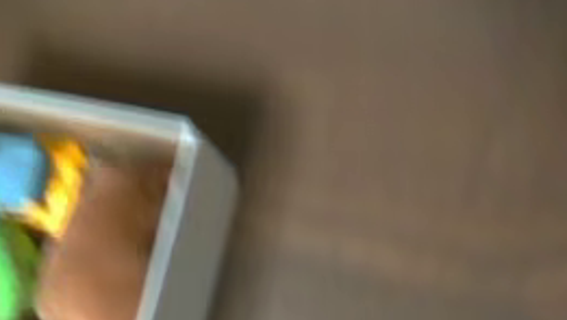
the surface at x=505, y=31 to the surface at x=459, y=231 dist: 12.8 cm.
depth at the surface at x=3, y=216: 39.9 cm.
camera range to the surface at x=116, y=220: 35.7 cm.
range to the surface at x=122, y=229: 35.6 cm.
